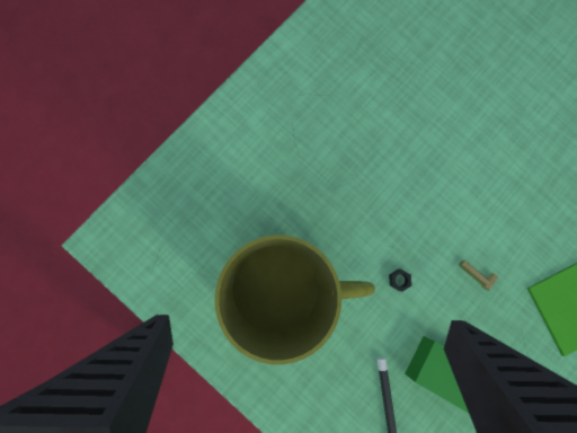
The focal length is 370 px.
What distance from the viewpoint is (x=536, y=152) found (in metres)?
0.403

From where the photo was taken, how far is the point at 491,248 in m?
0.387

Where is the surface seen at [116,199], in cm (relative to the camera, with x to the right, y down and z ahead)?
(-17.1, -1.7, 37.1)

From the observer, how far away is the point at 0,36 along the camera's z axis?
1.330 metres

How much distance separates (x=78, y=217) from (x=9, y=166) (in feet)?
0.971

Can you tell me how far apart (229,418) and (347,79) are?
46.17 inches

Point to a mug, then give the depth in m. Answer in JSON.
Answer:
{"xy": [281, 299], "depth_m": 0.364}

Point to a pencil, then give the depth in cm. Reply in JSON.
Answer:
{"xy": [387, 395], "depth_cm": 35.5}

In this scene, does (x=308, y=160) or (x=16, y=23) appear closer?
(x=308, y=160)

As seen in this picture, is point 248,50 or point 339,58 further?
point 248,50

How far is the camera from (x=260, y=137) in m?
0.388

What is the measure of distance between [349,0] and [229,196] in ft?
0.841

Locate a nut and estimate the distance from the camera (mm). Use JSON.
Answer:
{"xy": [405, 284], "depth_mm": 371}

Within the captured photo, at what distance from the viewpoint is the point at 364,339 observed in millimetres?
368

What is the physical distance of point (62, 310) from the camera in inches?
48.28

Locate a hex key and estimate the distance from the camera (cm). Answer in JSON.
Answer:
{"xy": [478, 275], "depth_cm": 37.5}

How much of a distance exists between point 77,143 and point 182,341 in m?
1.193

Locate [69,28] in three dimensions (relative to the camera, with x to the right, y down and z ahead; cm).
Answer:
(-79.3, -67.9, 134.9)

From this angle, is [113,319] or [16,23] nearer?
[113,319]

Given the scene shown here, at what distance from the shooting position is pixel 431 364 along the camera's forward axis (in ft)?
1.124

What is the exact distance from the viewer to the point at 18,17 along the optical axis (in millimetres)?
1343

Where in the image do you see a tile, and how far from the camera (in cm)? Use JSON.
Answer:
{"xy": [559, 307], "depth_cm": 37.9}
